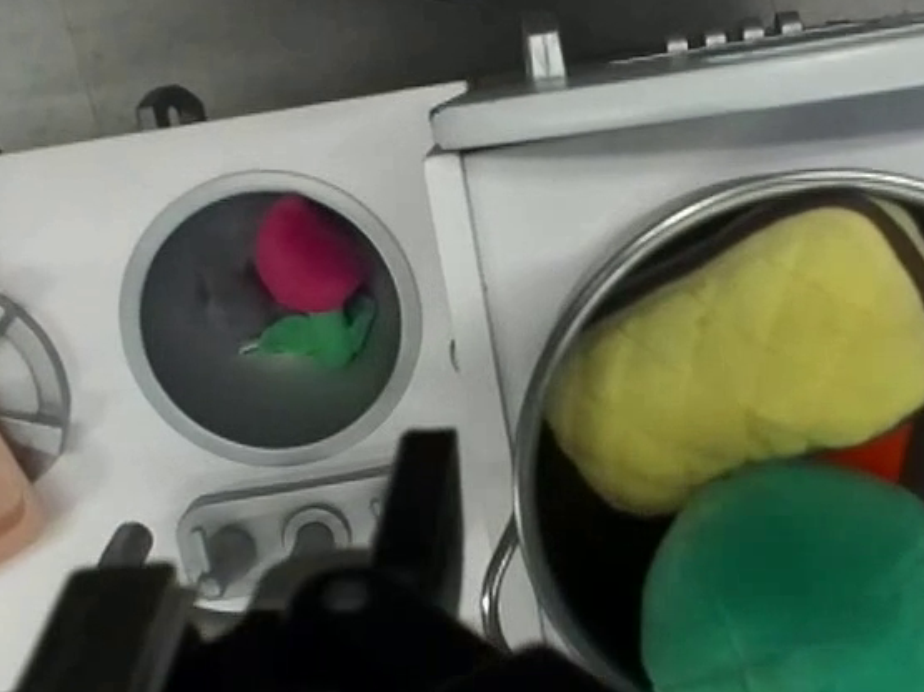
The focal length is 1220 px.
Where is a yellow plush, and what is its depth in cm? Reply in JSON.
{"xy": [783, 353], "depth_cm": 22.7}
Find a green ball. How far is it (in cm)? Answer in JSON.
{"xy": [804, 581], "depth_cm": 21.8}
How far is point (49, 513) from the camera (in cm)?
67.5
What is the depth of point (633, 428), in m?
0.244
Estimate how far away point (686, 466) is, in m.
0.244
